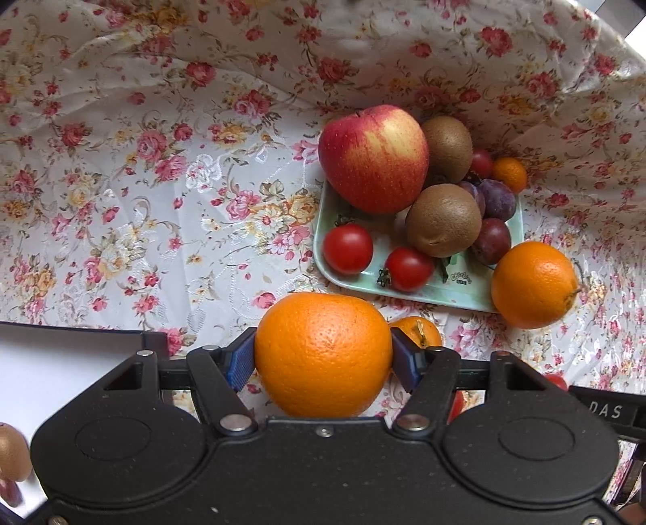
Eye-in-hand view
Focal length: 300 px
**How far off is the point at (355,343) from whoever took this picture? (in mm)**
117 mm

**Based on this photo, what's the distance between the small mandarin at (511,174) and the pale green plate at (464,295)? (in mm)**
118 mm

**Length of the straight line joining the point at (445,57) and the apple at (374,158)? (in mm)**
109 mm

